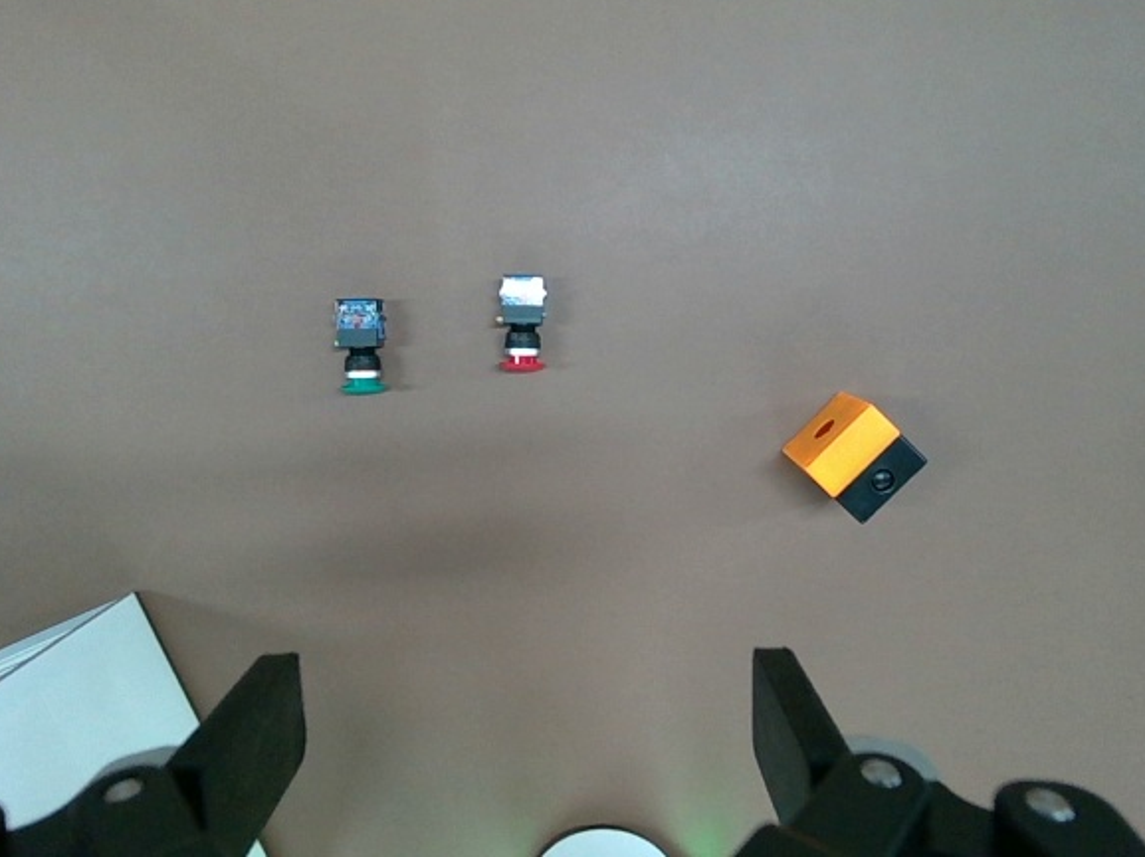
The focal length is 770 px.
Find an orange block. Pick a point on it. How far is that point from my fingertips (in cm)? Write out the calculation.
Where the fingertips would meet: at (528, 663), depth ~ 16.4 cm
Orange block: at (848, 432), depth ~ 58.3 cm
Forward = object depth - fingertip depth = 58.3 - 16.4 = 41.9 cm
Right of the fingertips ~ 21.6 cm
Down from the fingertips ~ -2.4 cm
Total distance = sqrt(forward**2 + right**2 + down**2) = sqrt(41.9**2 + 21.6**2 + (-2.4)**2) = 47.2 cm
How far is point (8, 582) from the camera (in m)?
0.686
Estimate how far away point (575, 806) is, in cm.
70.9
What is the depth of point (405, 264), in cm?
64.7
